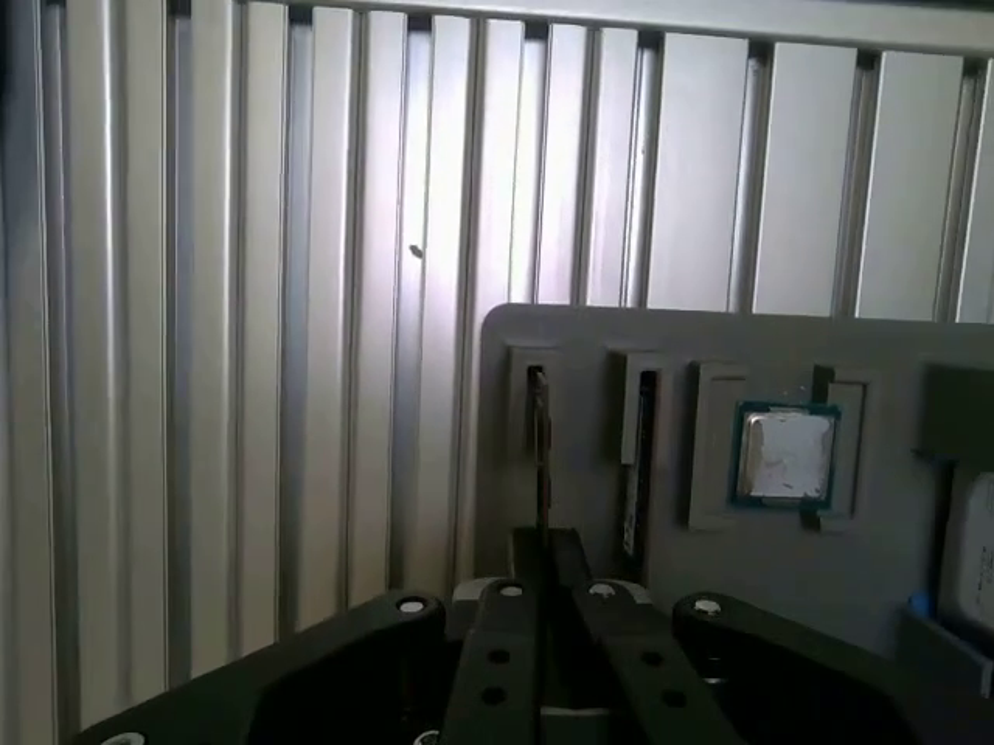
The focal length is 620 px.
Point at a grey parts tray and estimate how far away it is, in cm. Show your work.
Position in the image: (836, 567)
Edges: (479, 467), (942, 488)
Span in pixels = √((942 − 479)² + (488 − 467)²) = 463 px
Actual span ≈ 17.0 cm
Distance from the camera = focal length × actual span ÷ span in pixels = 620 × 17.0 ÷ 463 = 22.8 cm
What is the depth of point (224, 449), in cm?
21.8
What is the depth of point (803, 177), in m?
0.22
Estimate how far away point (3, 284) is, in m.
0.21
